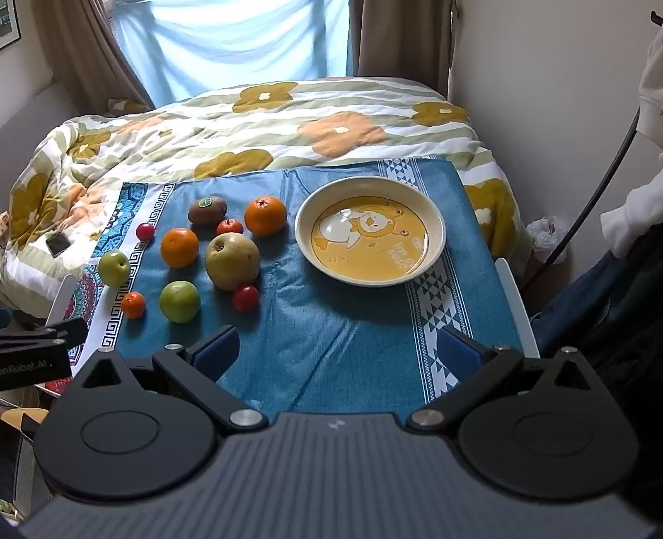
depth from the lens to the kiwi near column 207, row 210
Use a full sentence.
The kiwi near column 207, row 210 is at a depth of 44.7 centimetres.
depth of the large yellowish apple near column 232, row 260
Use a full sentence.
The large yellowish apple near column 232, row 260 is at a depth of 35.7 centimetres.
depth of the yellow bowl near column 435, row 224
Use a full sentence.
The yellow bowl near column 435, row 224 is at a depth of 41.8 centimetres.
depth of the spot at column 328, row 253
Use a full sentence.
The spot at column 328, row 253 is at a depth of 41.7 centimetres.
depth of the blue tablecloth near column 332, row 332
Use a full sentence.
The blue tablecloth near column 332, row 332 is at a depth of 34.5 centimetres.
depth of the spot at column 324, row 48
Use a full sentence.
The spot at column 324, row 48 is at a depth of 143.3 centimetres.
